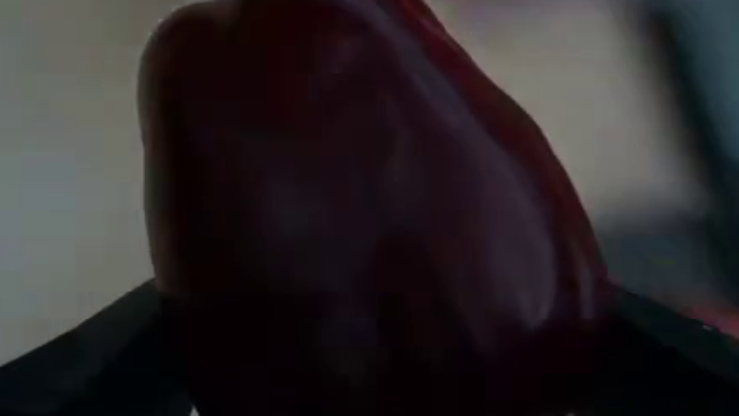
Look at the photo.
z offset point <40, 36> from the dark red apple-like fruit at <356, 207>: 134 millimeters
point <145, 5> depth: 224 millimeters
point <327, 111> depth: 73 millimeters
